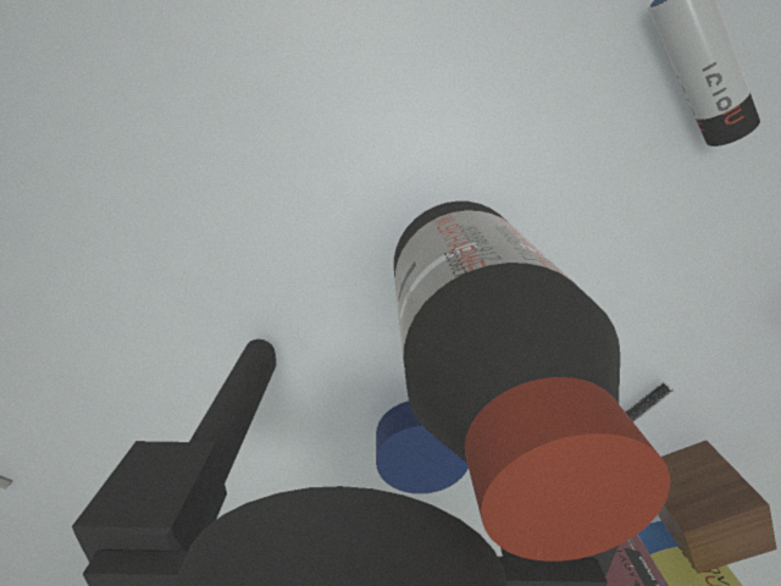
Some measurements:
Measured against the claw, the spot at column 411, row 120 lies right.
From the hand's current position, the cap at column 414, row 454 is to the right.
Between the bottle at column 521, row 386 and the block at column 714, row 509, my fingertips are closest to the bottle.
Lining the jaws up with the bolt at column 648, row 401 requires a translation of 12.8 cm right and 2.6 cm down.
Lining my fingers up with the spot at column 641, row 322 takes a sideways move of 11.8 cm right.
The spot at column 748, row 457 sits 21.2 cm from the gripper's fingertips.
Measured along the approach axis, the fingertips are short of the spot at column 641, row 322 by 1.0 cm.
